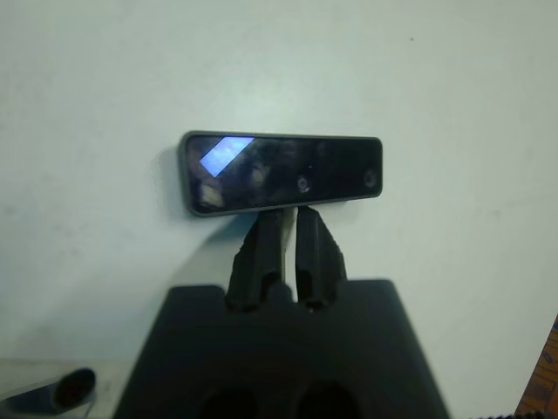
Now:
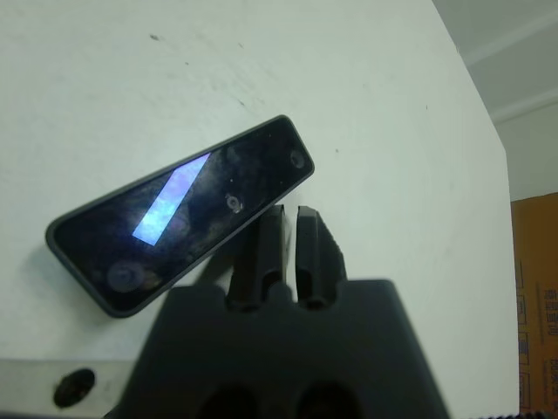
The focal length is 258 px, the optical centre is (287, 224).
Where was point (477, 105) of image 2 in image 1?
out of view
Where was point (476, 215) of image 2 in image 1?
[545, 200]
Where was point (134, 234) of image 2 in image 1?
moved
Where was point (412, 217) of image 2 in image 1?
[467, 153]
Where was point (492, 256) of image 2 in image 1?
[545, 253]
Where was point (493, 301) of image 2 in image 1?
[527, 296]
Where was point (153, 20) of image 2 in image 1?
out of view
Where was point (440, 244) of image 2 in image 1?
[489, 200]
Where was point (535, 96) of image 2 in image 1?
out of view
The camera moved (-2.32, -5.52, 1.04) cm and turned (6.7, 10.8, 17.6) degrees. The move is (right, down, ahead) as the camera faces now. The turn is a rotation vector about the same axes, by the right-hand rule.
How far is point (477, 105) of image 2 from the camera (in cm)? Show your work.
Same point in image 1: out of view, so can't triangulate
Estimated depth ≈ 41.7 cm
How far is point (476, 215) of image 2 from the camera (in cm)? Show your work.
Same point in image 1: (545, 200)
Lens distortion: small
Without the rotation = (545, 200) rotated by (-6.7, -10.8, -17.6) degrees = (448, 173)
Parallax in y = 173 - 215 = -42 px
Pixels from centre = 173 - 224 = -51 px
Depth = (focal length * move down - pixels from centre * move ahead) / parallax = (258 * (-5.52) - (-51) * 1.04) / (-42) = (-1424.16 - (-53.04)) / (-42) = -1371.12 / (-42) = 32.6 cm
